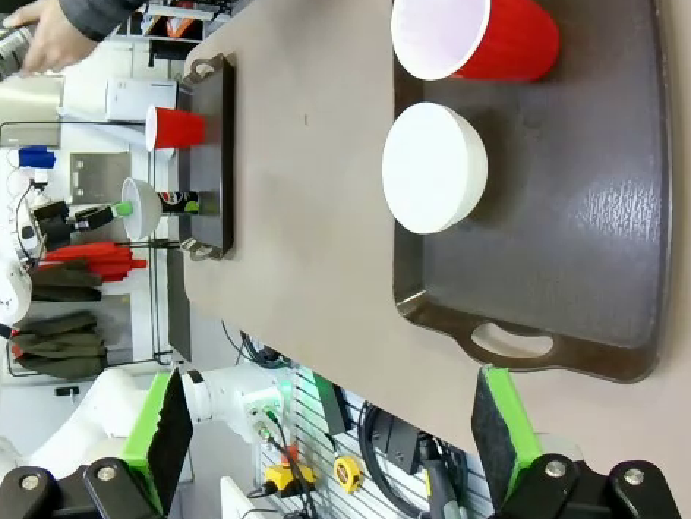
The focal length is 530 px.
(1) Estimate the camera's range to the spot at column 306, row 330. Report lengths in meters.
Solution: 0.756 meters
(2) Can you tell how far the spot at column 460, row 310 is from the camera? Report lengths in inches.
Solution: 19.5 inches
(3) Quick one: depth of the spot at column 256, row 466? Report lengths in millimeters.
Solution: 1282 millimeters
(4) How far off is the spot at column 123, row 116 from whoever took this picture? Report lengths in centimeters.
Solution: 414.9 centimeters
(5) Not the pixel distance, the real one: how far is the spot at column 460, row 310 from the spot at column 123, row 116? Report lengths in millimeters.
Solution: 4348 millimeters
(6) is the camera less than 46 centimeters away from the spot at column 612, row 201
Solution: Yes
